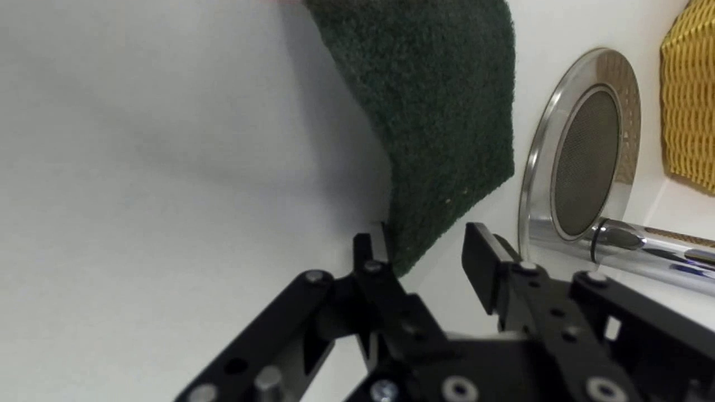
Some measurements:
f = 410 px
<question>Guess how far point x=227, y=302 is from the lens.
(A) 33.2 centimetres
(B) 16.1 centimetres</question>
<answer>B</answer>
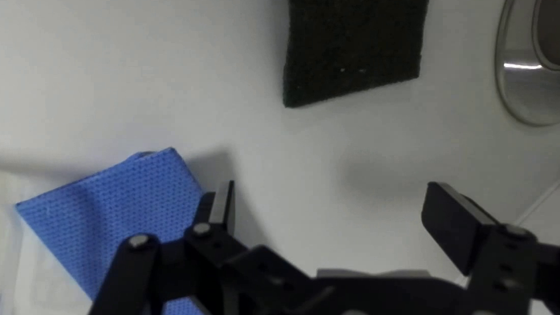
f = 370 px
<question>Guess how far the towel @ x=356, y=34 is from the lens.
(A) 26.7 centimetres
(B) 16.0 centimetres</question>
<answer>A</answer>
